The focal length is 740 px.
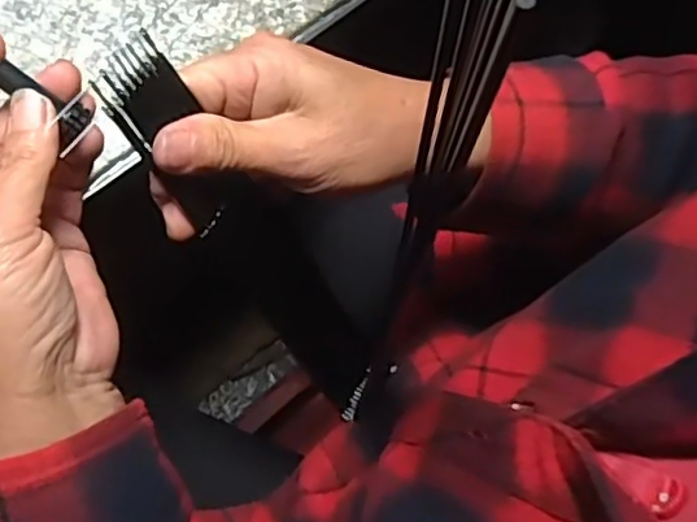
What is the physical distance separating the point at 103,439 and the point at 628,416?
159 mm

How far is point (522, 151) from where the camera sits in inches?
12.66

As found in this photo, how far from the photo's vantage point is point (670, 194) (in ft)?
1.17

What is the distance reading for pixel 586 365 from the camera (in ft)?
0.95

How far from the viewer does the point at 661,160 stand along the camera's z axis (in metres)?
0.35

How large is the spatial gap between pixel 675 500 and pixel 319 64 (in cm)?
17.4

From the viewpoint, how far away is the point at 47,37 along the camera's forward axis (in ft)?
1.14

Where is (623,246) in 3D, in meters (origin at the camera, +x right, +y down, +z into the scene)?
(0.098, -0.008, 0.306)

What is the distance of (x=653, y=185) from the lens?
0.35m

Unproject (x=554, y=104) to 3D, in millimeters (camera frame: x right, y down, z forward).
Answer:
(82, -66, 328)

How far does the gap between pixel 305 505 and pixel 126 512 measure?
17.0 centimetres

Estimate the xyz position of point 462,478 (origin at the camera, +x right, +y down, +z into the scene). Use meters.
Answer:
(0.035, 0.071, 0.273)

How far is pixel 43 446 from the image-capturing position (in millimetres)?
223

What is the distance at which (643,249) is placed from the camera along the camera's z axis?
0.30 metres

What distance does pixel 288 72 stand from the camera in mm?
274
